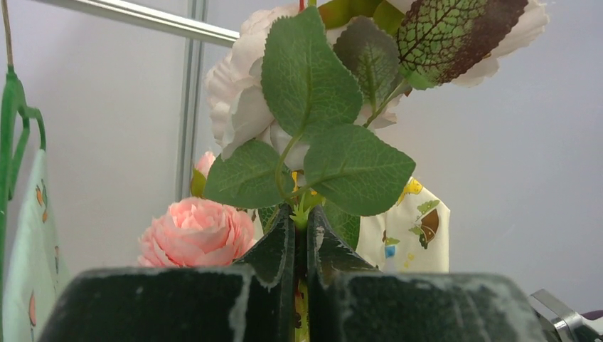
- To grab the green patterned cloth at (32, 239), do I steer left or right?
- left
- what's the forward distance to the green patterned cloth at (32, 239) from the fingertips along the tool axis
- 0.046 metres
